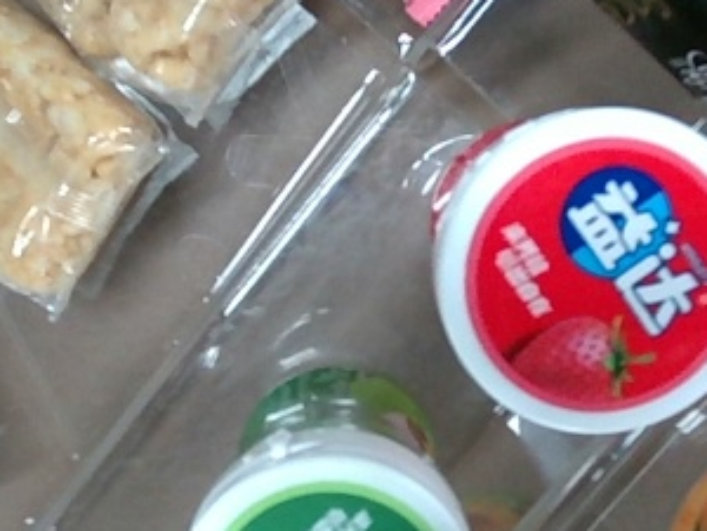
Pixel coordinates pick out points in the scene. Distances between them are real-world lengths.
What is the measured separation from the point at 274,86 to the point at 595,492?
0.18m

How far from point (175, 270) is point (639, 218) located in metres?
0.20

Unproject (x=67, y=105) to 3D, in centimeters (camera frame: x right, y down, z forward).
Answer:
(-8.3, -4.6, 26.9)

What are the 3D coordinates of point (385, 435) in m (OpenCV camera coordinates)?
(0.006, 0.034, 0.178)

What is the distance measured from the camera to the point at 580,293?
150 millimetres

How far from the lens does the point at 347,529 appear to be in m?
0.15

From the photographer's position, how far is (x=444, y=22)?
0.779 ft

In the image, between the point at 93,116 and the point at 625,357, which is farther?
the point at 93,116

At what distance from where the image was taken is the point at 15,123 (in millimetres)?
279

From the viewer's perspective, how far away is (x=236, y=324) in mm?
323

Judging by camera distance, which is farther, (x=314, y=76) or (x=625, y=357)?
(x=314, y=76)

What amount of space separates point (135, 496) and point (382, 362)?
10.5cm

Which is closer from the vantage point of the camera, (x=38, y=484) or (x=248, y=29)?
(x=248, y=29)

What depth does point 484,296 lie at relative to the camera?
15.1 cm

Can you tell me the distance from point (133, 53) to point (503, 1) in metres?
0.12

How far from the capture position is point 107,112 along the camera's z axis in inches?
10.50

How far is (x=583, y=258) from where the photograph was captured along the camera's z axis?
0.490 feet

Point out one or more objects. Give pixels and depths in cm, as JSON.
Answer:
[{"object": "red canister", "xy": [602, 265], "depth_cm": 15.0}]
